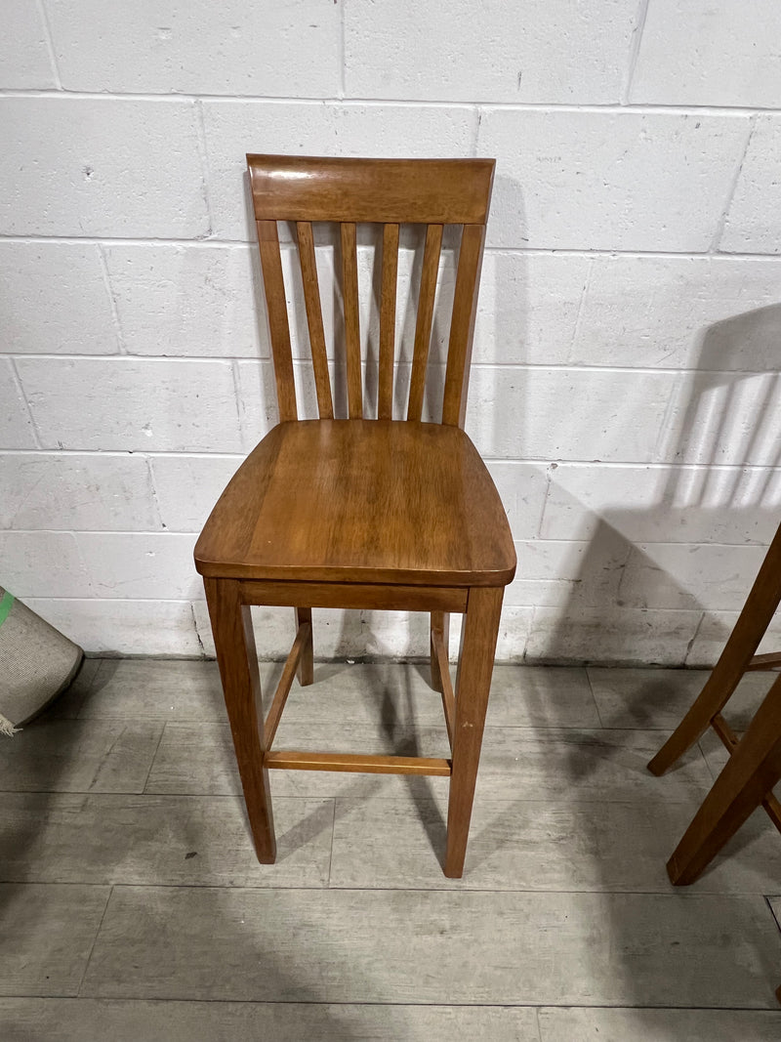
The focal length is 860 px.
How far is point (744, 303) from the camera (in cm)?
144.7
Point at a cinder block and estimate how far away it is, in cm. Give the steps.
Location: (610, 178)
Opposite edges: (496, 181), (733, 176)
Span in pixels = √((733 - 496)² + (181 - 176)²) = 237 px
Physical span ≈ 37.1 cm
Depth = focal length · physical span / span in pixels = 860 · 37.1 / 237 = 134.6 cm
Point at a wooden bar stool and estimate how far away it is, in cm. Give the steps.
Location: (361, 479)
Opposite edges: (273, 858), (377, 160)
Span in pixels = √((377 - 273)² + (858 - 160)²) = 706 px
Physical span ≈ 104.8 cm
Depth = focal length · physical span / span in pixels = 860 · 104.8 / 706 = 127.7 cm
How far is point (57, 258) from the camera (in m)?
1.409
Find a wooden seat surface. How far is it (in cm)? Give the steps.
Location: (360, 508)
Opposite edges: (214, 511), (501, 508)
Span in pixels = √((501 - 214)² + (511 - 508)²) = 287 px
Physical span ≈ 40.3 cm
Depth = focal length · physical span / span in pixels = 860 · 40.3 / 287 = 120.8 cm
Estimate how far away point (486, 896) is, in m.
1.439
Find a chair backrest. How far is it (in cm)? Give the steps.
Location: (389, 210)
Opposite edges: (359, 159), (390, 418)
Span in pixels = √((390 - 359)² + (418 - 159)²) = 261 px
Physical span ≈ 39.4 cm
Depth = focal length · physical span / span in pixels = 860 · 39.4 / 261 = 129.8 cm
